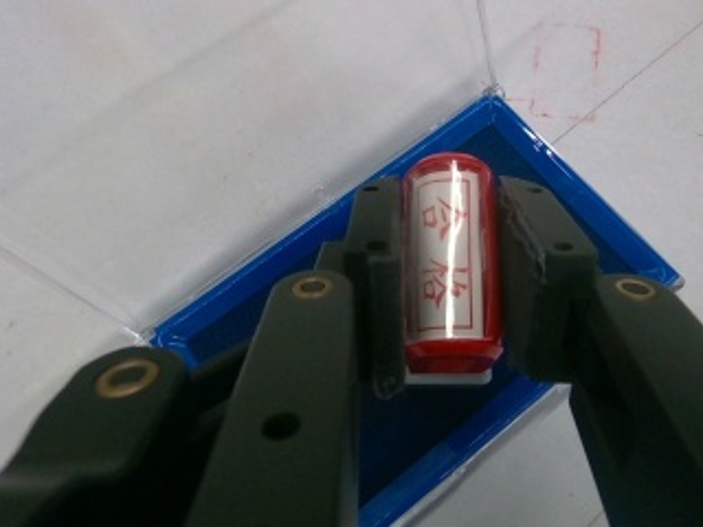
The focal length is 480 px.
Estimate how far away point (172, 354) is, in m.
0.068
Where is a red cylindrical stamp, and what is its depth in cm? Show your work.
Position in the image: (451, 260)
Edge pixels: (449, 154), (454, 371)
Size in the image = sqrt((454 - 449)^2 + (371 - 154)^2) = 217 px
Actual size ≈ 4.9 cm
Depth = focal length * actual size / size in the image = 480 * 4.9 / 217 = 10.8 cm
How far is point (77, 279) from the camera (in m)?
0.162
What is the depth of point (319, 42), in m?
0.189
